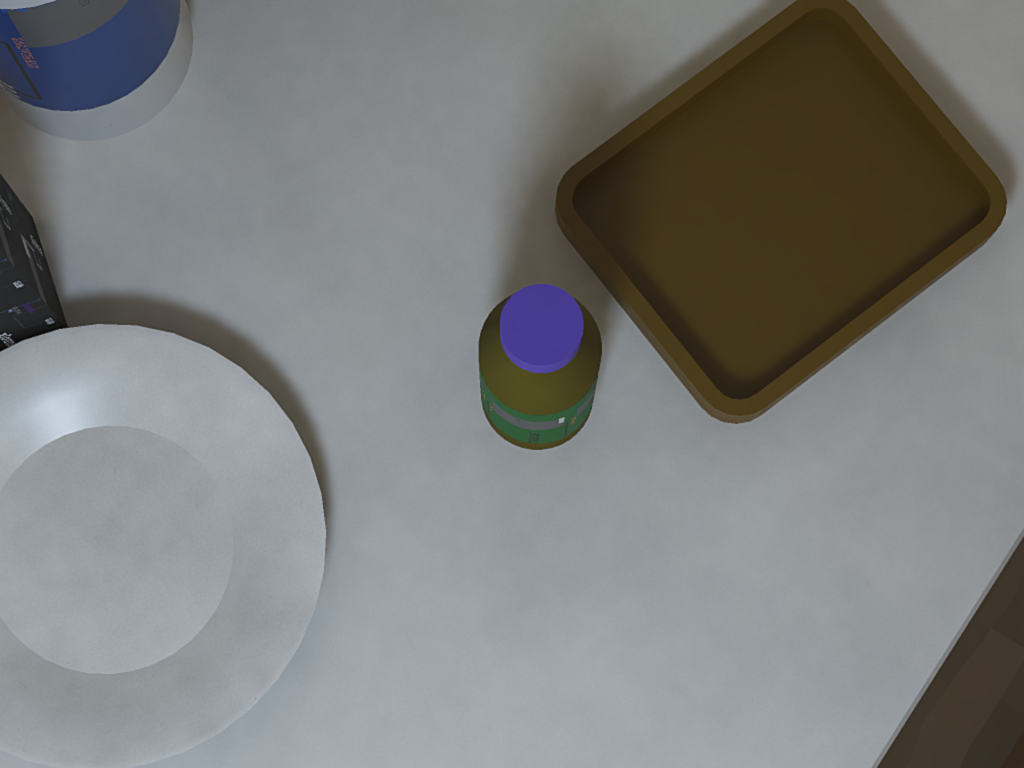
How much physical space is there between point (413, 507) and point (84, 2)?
24.5cm

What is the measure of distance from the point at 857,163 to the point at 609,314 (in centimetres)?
12.2

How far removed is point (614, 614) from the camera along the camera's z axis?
94.0 centimetres

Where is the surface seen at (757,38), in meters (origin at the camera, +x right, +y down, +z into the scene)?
(0.102, -0.144, 0.971)

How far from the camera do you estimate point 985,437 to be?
95.5 cm

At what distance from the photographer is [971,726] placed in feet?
5.32

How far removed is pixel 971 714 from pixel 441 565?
77.8 centimetres

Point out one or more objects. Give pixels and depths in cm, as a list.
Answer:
- tray [779, 207]: 97.1 cm

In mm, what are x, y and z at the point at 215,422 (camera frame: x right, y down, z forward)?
(-120, 16, 944)

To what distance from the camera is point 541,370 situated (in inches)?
33.00

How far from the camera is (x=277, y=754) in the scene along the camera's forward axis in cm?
92.9

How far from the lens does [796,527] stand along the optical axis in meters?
0.95

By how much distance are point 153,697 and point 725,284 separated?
28.6 centimetres

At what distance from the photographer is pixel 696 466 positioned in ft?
3.12

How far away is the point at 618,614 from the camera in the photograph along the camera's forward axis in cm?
94.0

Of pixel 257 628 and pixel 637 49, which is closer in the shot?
pixel 257 628
